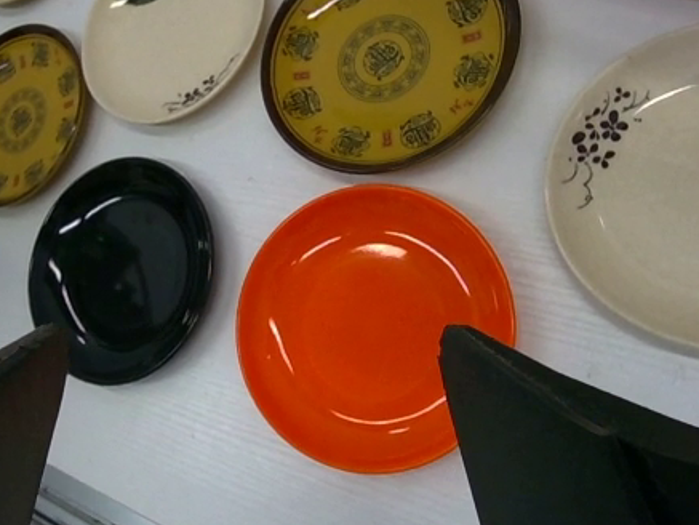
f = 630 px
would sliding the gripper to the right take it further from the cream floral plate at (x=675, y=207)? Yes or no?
no
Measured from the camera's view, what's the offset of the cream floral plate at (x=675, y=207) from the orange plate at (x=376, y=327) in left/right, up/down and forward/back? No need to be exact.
right: 13 cm, up: 6 cm and back: 5 cm
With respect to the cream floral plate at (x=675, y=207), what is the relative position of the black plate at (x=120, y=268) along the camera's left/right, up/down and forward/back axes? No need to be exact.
left: 28 cm, down: 3 cm and forward: 13 cm
